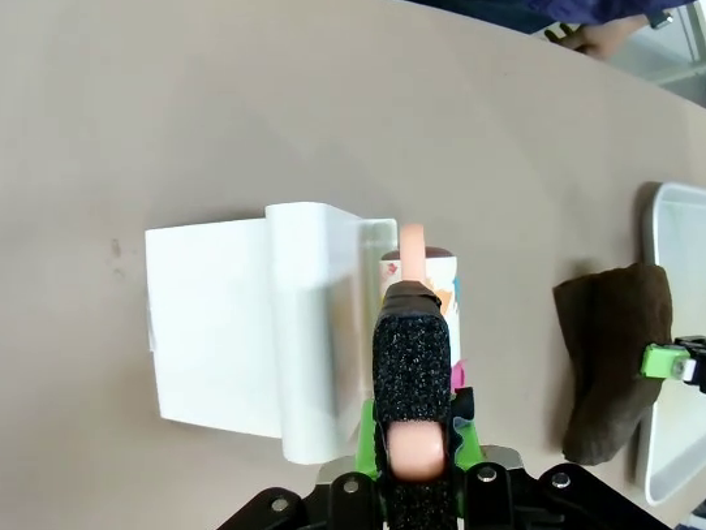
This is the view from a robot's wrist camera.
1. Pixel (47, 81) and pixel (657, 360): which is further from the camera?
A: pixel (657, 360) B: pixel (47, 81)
A
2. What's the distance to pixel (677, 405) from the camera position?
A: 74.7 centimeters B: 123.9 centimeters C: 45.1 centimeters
C
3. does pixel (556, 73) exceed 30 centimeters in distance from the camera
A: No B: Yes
B
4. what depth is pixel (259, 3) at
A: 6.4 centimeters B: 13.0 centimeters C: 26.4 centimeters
C
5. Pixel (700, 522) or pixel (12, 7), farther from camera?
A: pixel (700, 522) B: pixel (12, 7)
A
